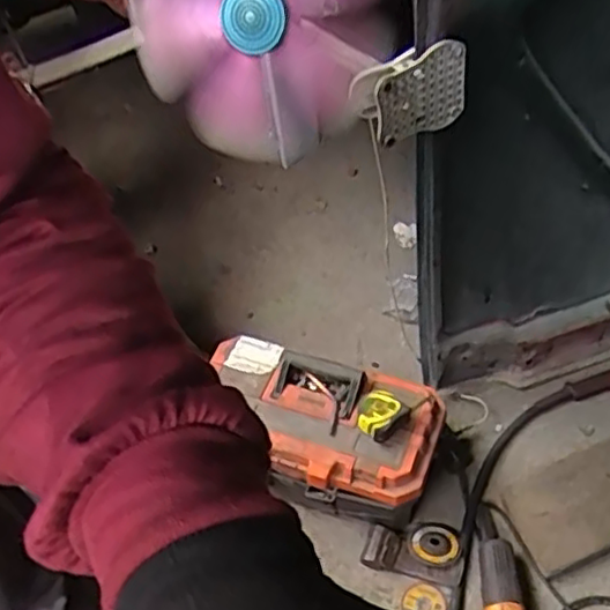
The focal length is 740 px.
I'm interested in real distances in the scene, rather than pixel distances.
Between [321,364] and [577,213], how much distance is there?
48.4cm

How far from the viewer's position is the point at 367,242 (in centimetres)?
162.4

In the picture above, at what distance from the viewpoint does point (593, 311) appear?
1357 mm

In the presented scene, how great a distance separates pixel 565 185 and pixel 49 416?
3.359 feet

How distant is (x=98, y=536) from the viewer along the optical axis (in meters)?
0.24

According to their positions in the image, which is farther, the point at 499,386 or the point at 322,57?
the point at 499,386

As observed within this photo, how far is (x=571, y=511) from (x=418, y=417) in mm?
326

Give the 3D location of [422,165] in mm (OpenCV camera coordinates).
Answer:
(160, -189, 1011)

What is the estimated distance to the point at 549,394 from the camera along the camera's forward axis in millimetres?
1381

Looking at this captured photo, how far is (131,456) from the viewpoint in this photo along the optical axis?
246 mm

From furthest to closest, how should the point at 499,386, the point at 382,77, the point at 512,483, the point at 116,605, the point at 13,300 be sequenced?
the point at 499,386, the point at 512,483, the point at 382,77, the point at 13,300, the point at 116,605

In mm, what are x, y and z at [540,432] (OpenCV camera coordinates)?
(427, 232, 1322)

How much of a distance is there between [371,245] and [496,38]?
2.465 feet

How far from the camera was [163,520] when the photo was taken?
0.23 metres

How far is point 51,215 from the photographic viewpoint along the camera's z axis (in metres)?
0.31

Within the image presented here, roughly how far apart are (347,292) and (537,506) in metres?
0.58

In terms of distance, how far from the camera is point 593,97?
100.6 cm

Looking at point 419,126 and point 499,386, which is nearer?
point 419,126

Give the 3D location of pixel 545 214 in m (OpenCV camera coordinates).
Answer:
(0.383, -0.144, 1.169)

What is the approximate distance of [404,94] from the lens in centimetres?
89.0

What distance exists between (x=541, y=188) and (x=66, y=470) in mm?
1013

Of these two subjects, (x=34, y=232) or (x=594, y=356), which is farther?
(x=594, y=356)

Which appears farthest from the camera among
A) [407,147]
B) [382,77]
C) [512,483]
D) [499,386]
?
[407,147]
